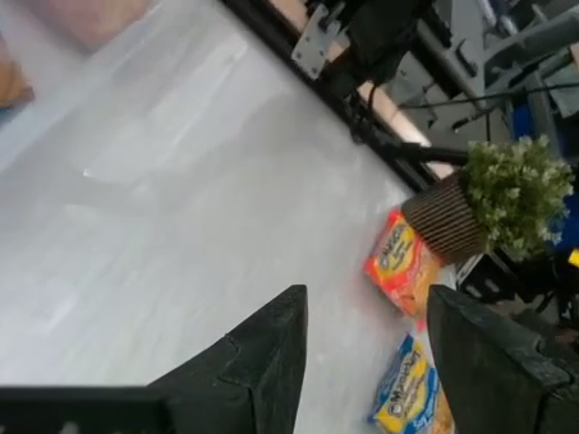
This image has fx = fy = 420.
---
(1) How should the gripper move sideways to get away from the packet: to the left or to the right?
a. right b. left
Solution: b
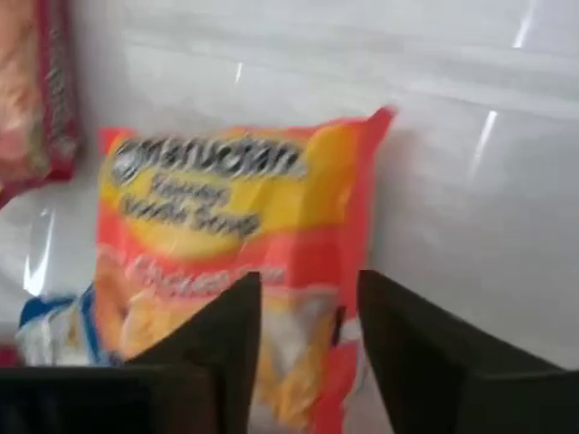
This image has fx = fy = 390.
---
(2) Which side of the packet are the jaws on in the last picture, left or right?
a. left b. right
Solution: b
